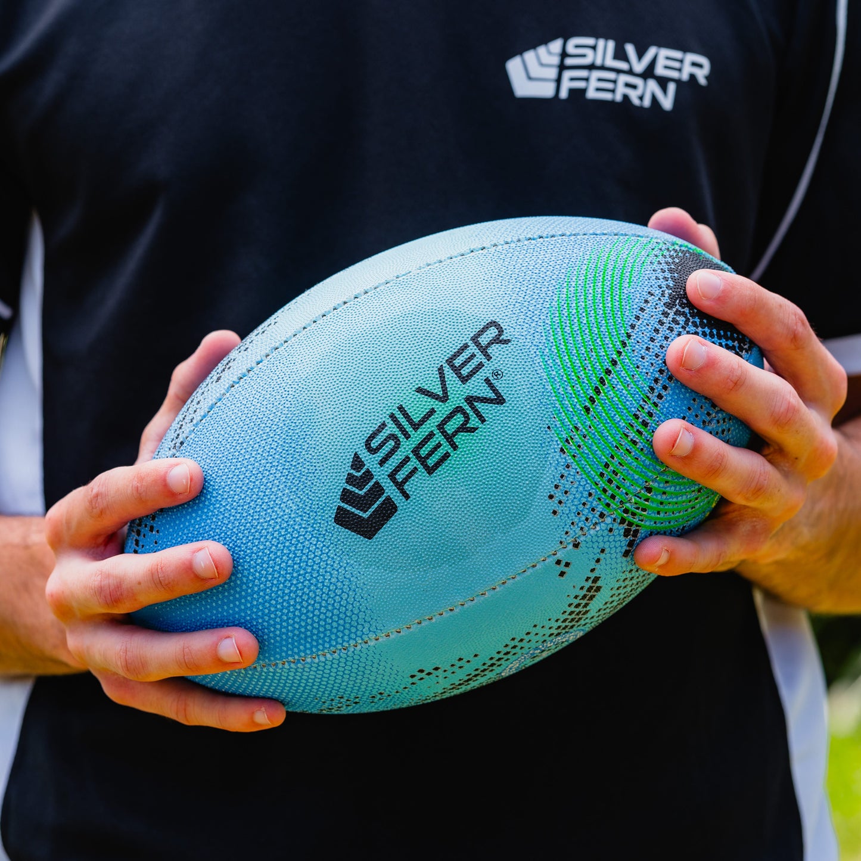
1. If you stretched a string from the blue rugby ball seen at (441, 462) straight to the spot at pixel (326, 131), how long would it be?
Somewhere around 21.0 cm.
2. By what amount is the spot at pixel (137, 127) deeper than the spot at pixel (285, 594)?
About 9.8 cm.
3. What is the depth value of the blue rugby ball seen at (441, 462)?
54.7 cm or so.
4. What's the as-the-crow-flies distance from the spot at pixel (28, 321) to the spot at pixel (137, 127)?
Best guess: 13.1 cm.
